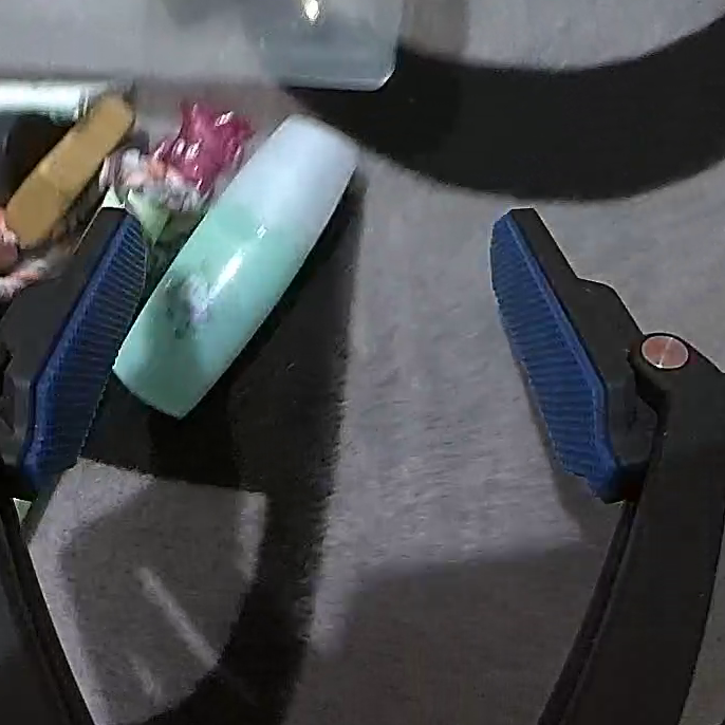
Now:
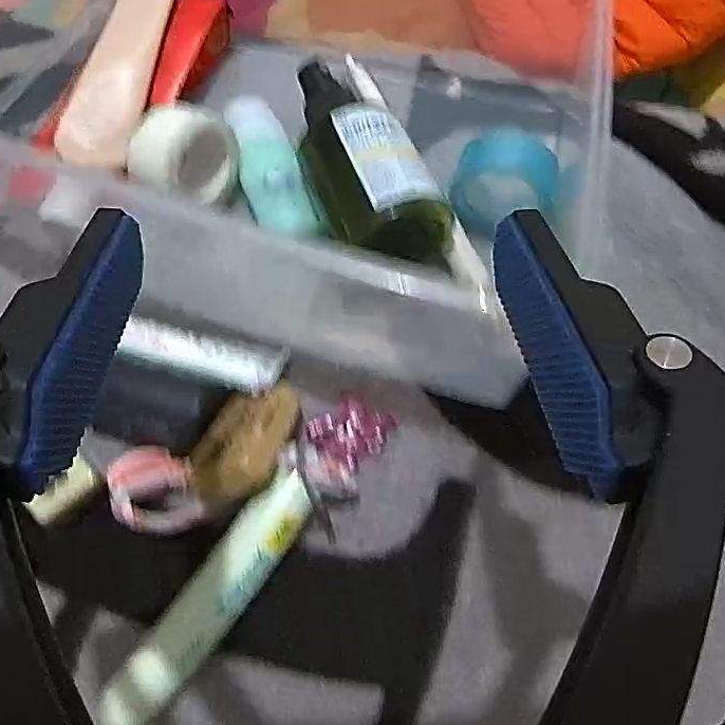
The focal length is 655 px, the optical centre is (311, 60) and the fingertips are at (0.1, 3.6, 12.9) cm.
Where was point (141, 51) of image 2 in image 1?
out of view
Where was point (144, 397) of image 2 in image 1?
out of view
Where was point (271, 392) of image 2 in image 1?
[92, 106]
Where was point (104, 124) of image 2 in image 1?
out of view
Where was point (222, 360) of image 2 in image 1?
[49, 94]
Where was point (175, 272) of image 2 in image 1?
[14, 20]
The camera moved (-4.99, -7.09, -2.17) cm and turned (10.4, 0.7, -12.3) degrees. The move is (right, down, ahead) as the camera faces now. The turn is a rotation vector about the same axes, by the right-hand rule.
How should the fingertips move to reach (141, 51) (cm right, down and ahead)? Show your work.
Same point in image 1: out of view, so can't triangulate
Estimated depth ≈ 28.4 cm
Right of the camera ≈ -7.6 cm
Down from the camera ≈ -0.4 cm
Offset = (right, down, depth) - fingertips = (-7.6, -0.4, 28.4) - (0.1, 3.6, 12.9) = (-7.7, -4.0, 15.5) cm
Would the fingertips close on that exact spot? no
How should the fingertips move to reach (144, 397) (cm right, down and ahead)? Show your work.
Same point in image 1: out of view, so can't triangulate
Estimated depth ≈ 17.1 cm
Right of the camera ≈ -5.0 cm
Down from the camera ≈ 10.0 cm
Offset = (right, down, depth) - fingertips = (-5.0, 10.0, 17.1) - (0.1, 3.6, 12.9) = (-5.1, 6.4, 4.2) cm
Would the fingertips close on that exact spot? no
